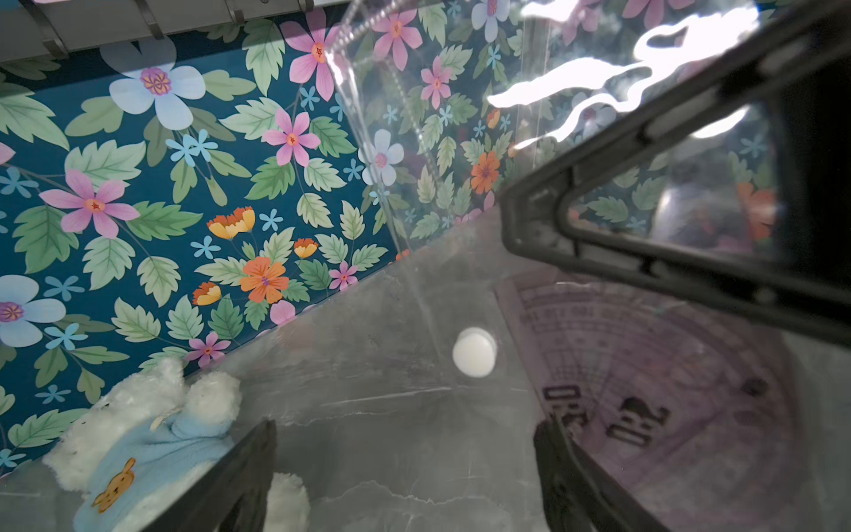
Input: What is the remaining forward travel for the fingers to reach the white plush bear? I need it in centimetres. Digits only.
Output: 13.5
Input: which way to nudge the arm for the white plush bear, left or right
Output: left
